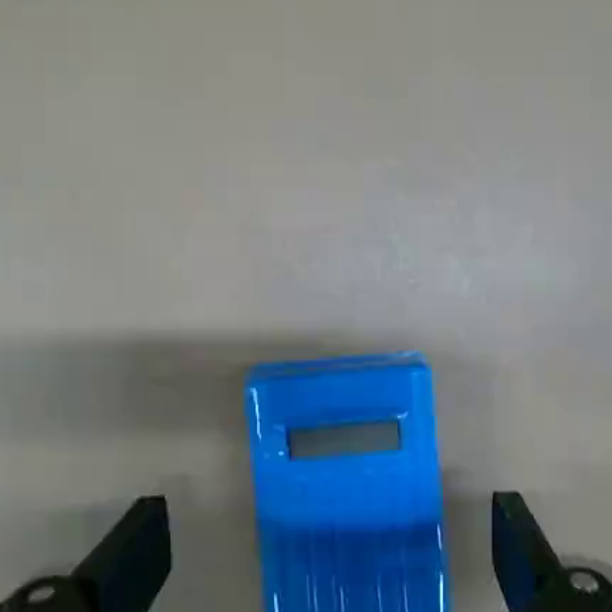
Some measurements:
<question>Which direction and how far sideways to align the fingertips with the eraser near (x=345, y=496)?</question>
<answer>right 0.3 cm</answer>
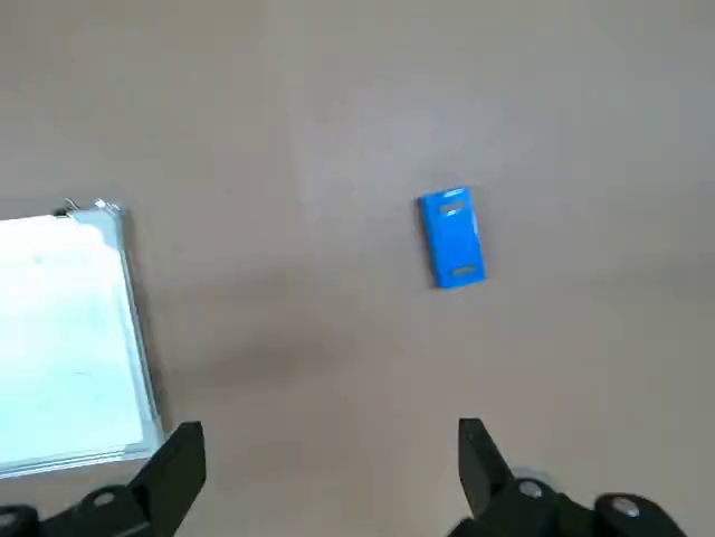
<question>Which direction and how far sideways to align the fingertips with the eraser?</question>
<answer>right 11.1 cm</answer>
